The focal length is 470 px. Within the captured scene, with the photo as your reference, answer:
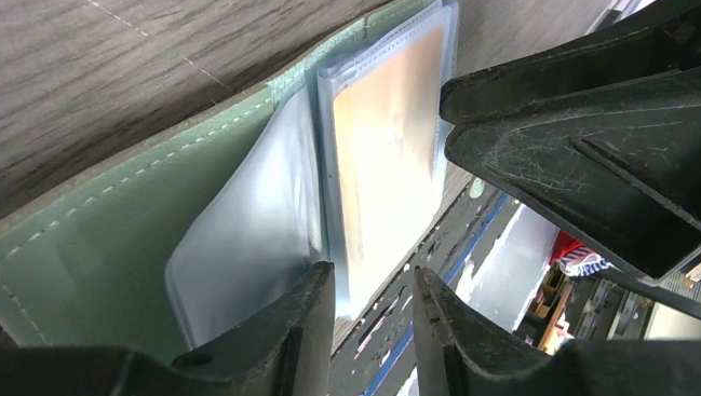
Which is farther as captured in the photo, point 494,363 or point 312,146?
point 312,146

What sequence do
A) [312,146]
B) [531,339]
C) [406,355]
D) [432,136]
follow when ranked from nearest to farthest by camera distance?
1. [312,146]
2. [432,136]
3. [406,355]
4. [531,339]

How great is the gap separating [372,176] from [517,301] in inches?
23.14

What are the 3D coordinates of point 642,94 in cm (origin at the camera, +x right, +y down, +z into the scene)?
(7.9, -2.8, 12.2)

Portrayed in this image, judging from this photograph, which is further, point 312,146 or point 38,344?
point 312,146

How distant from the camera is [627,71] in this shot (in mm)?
157

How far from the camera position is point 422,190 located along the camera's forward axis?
0.603 ft

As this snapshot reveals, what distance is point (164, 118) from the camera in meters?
0.09

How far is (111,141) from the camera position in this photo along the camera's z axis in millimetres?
83

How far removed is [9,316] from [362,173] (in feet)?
0.29

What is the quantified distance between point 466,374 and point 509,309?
0.58 metres

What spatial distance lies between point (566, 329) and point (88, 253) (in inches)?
129.40

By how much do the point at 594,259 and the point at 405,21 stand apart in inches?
29.47

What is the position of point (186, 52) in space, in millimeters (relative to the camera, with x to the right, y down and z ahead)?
(-30, -27, 89)

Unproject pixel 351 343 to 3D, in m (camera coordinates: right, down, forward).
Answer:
(0.001, 0.065, 0.206)

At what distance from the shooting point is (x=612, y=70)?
0.16 m

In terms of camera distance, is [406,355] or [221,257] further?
[406,355]

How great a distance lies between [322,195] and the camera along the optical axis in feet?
0.44

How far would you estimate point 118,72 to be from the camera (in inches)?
3.14

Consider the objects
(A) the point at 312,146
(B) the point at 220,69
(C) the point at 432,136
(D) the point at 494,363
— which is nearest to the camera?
(D) the point at 494,363

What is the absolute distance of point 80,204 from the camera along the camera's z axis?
0.254ft

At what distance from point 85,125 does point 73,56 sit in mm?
11

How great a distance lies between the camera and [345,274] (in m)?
0.16
